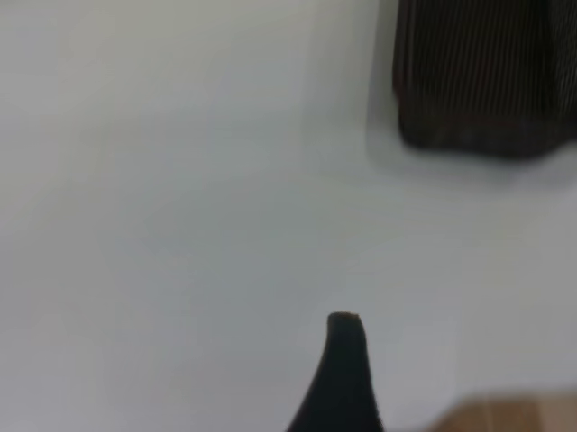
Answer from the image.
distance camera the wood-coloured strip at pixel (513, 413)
17.8 in

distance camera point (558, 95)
20.0 in

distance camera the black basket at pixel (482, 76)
21.7 in

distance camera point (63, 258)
19.6 in

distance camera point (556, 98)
20.1 in

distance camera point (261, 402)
17.9 in

